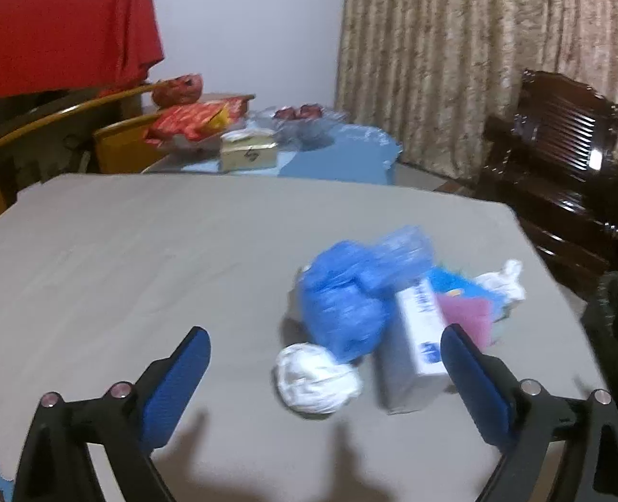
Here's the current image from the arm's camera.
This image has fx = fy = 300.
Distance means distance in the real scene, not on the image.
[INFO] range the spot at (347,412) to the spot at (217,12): 196.6 centimeters
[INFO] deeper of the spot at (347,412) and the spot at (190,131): the spot at (190,131)
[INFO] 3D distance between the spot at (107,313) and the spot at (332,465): 26.9 centimeters
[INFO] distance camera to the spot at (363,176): 57.8 centimeters
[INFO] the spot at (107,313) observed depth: 26.2 centimeters
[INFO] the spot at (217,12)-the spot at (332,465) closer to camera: the spot at (332,465)
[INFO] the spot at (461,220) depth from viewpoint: 43.4 centimeters
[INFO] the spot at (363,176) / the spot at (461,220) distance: 22.5 centimeters
